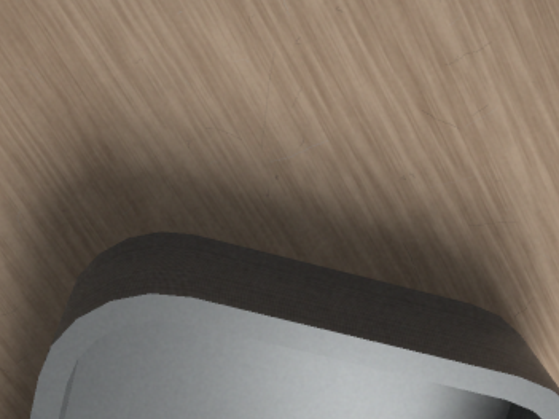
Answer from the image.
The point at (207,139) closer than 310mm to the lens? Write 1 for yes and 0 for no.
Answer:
1
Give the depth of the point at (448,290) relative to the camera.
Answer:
Close to 254mm.
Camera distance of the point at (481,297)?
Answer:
That's 256mm.
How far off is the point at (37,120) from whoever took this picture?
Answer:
Estimated at 226mm.
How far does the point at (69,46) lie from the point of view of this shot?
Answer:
It's roughly 220mm from the lens.
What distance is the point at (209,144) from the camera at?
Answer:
Close to 232mm.
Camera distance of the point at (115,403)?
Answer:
That's 257mm.
